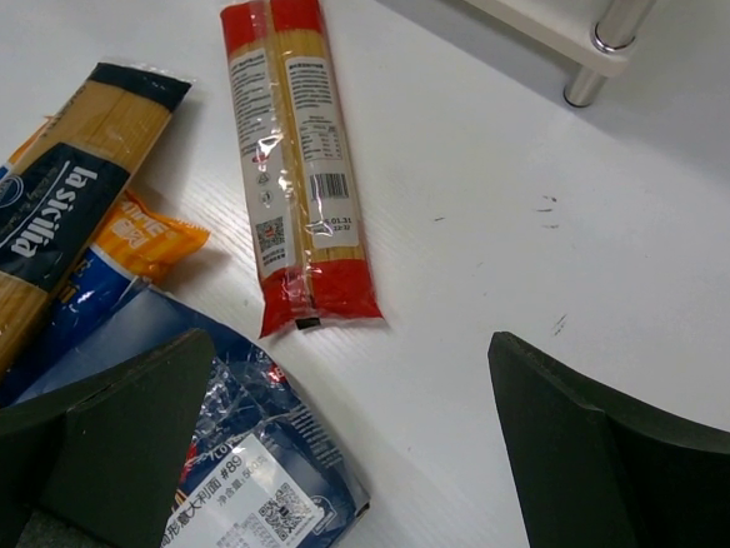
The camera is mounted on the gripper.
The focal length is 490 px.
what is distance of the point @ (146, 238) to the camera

13.6 inches

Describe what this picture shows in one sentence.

Several packets of pasta lie on a white surface, with two dark gripper fingers at the bottom of the view and part of a white stand with metal legs at the top right.

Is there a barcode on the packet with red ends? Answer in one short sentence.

Yes, there is a barcode on its label.

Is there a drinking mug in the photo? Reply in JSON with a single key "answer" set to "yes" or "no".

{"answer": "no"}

